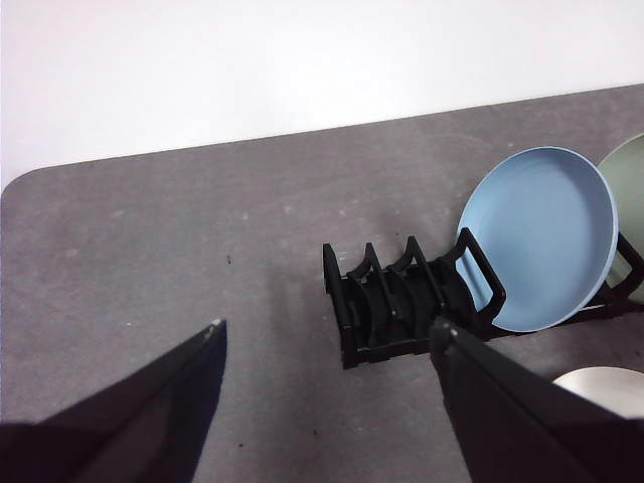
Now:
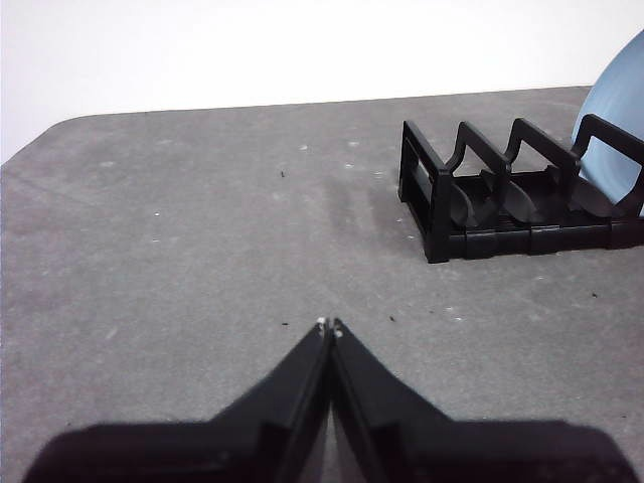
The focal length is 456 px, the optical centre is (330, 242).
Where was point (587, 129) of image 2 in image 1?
[464, 238]
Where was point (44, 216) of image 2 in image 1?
[35, 333]
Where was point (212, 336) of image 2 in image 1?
hidden
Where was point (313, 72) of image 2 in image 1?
[248, 114]
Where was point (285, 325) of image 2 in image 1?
[241, 446]
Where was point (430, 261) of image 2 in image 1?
[344, 366]
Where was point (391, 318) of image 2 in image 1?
[315, 432]
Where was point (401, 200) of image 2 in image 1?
[327, 291]
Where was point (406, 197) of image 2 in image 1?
[329, 290]
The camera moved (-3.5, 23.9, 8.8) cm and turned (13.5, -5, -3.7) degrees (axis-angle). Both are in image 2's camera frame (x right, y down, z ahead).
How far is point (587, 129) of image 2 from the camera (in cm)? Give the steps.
Match in image 1: (464, 238)
Lens distortion: small
With the camera's turn undone = (464, 238) rotated by (-13.5, 5, 3.7) degrees = (510, 360)
Shift in y = 360 - 129 = 231 px
Pixels from centre = 360 - 242 = 118 px
Depth = (focal length * move down - pixels from centre * move ahead) / shift = (456 * 23.9 - 118 * 8.8) / 231 = (10898.4 - 1038.4) / 231 = 9860 / 231 = 42.7 cm
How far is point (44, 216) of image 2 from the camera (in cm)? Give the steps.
Match in image 1: (35, 333)
Lens distortion: small
With the camera's turn undone = (35, 333) rotated by (-13.5, 5, 3.7) degrees = (61, 425)
Shift in y = 425 - 216 = 209 px
Pixels from centre = 425 - 242 = 183 px
Depth = (focal length * move down - pixels from centre * move ahead) / shift = (456 * 23.9 - 183 * 8.8) / 209 = (10898.4 - 1610.4) / 209 = 9288 / 209 = 44.4 cm
